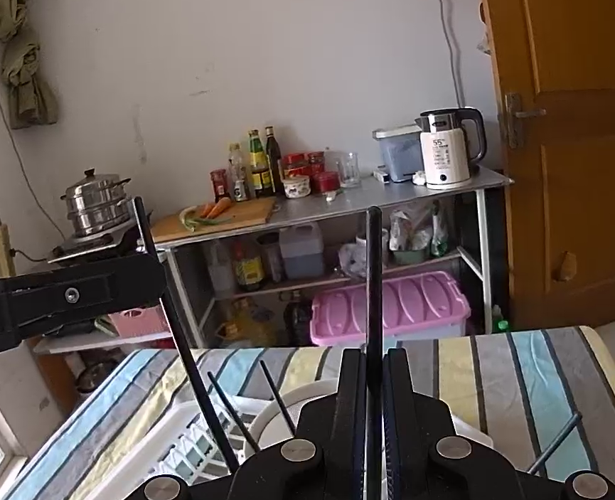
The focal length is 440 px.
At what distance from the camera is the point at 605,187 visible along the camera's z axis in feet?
4.39

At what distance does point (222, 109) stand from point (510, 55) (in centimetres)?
108.2

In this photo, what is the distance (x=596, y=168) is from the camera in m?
1.31

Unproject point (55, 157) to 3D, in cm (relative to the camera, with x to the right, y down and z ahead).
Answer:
(-114.2, -40.6, 170.4)

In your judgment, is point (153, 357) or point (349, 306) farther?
point (349, 306)

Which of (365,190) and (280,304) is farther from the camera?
(280,304)

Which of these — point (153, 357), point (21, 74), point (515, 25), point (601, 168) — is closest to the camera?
point (153, 357)

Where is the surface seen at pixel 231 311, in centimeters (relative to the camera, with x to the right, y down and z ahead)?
(-30.1, 24.0, 169.5)

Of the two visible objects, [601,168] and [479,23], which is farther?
[479,23]

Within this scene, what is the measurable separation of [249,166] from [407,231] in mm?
655

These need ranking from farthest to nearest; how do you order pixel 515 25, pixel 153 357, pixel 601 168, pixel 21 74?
pixel 21 74 > pixel 601 168 > pixel 515 25 > pixel 153 357

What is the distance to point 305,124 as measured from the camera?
1649 millimetres

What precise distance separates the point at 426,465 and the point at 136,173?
6.087 ft

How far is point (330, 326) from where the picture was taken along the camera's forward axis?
1.46m

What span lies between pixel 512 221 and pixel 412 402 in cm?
146.9

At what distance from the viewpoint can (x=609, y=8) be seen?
1114 millimetres

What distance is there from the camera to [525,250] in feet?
4.67

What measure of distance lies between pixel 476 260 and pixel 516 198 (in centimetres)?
28.0

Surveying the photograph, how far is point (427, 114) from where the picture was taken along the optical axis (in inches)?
49.14

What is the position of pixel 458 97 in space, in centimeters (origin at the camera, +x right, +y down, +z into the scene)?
(58.9, -61.2, 159.7)

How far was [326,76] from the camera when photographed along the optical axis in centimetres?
159.3

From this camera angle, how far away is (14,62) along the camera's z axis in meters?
1.40

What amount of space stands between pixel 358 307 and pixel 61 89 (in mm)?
1565
